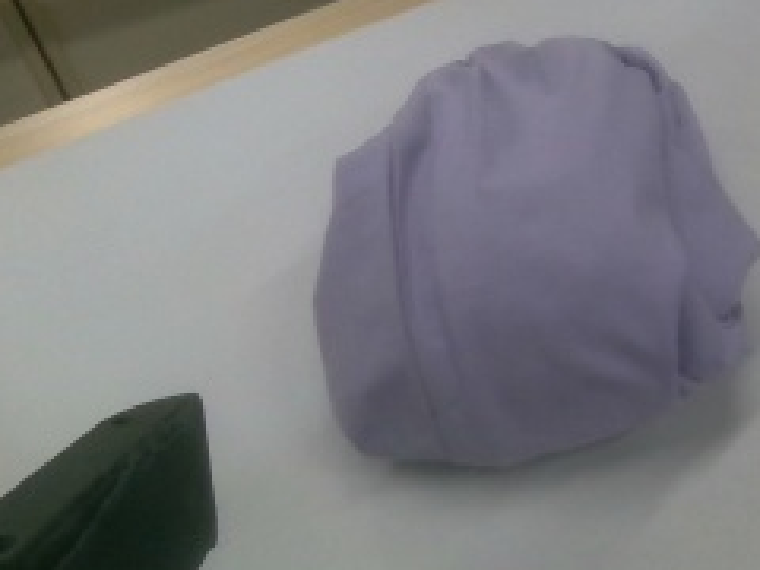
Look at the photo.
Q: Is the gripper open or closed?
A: I can't tell for sure, as only one dark finger is visible at the lower left.
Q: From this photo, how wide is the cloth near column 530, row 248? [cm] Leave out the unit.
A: 13.1
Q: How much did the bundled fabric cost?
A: Can't tell from the photo.
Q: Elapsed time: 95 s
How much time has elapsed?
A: The elapsed time is 95 s.
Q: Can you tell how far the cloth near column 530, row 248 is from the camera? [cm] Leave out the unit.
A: 17.7
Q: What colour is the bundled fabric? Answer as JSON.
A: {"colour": "purple"}
